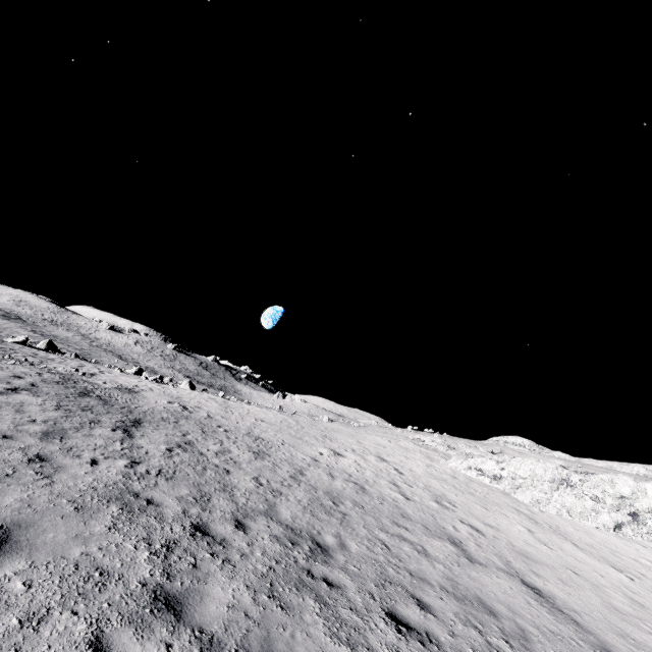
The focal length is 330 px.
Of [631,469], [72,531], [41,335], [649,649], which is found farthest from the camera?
[41,335]

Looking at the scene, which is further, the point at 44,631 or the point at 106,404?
the point at 106,404

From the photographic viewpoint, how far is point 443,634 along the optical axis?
593cm

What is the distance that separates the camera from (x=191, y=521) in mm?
6891

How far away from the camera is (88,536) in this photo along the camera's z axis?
532 cm

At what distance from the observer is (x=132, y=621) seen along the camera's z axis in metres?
4.03

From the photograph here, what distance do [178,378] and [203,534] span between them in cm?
7511

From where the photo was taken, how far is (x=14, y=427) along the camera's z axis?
8648 mm

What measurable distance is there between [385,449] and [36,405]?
19.3m

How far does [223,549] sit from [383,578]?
3591 mm

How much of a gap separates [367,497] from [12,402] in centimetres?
1270

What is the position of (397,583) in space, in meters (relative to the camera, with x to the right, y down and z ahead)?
(1.58, 5.65, 7.16)

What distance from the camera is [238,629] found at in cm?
448

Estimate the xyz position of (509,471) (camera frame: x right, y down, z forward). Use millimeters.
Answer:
(10523, 8308, 18656)

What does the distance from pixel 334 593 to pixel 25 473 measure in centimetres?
653

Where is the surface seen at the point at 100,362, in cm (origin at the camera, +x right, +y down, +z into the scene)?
(-3398, 545, 4909)

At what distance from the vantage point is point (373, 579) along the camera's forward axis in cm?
699

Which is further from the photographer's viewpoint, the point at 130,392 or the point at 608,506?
the point at 130,392

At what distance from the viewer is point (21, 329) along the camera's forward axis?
5522cm

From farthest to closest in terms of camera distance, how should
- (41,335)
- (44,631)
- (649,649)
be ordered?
(41,335) → (649,649) → (44,631)

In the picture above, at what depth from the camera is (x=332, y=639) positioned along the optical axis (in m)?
4.94

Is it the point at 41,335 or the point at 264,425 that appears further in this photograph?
the point at 41,335

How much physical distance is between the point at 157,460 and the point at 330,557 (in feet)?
19.1
